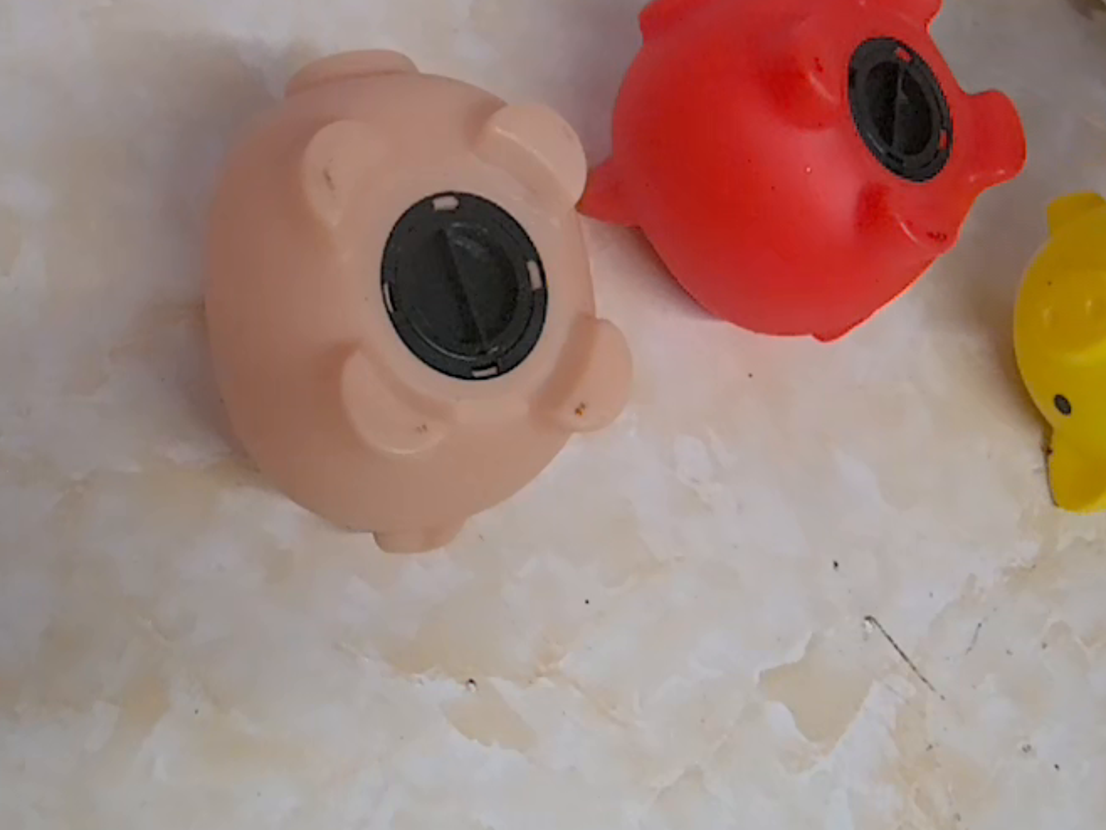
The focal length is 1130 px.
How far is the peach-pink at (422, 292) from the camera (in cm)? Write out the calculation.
Physical size ≈ 9.5 cm
Edges: (211, 340), (585, 256)
Size in the image = sqrt((585 - 211)^2 + (340 - 256)^2) = 383 px
Distance from the camera = focal length * physical size / size in the image = 1130 * 9.5 / 383 = 28.0 cm
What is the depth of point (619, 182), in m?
0.381
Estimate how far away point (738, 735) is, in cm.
35.0
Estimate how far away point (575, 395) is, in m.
0.269
